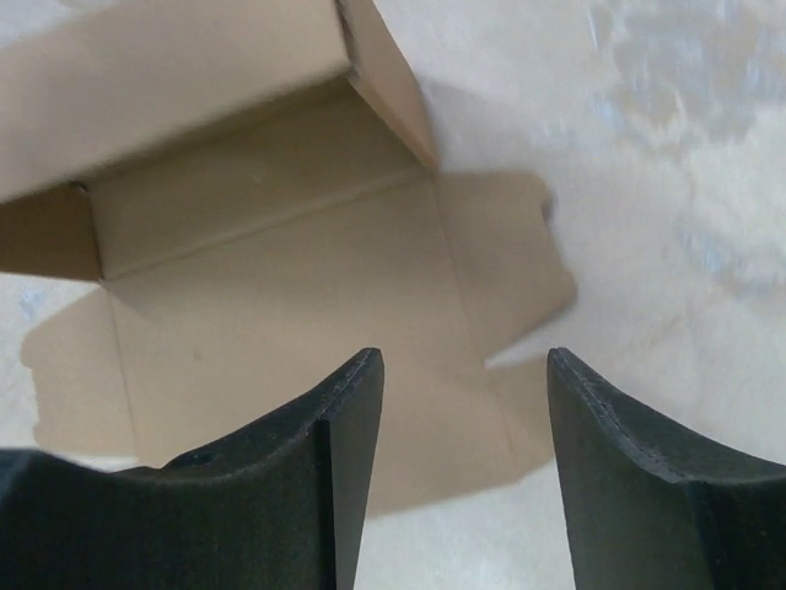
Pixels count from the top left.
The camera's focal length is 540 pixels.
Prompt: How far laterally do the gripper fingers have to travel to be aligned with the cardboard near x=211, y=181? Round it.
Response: left: 0.12 metres

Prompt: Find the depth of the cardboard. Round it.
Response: 0.26 metres

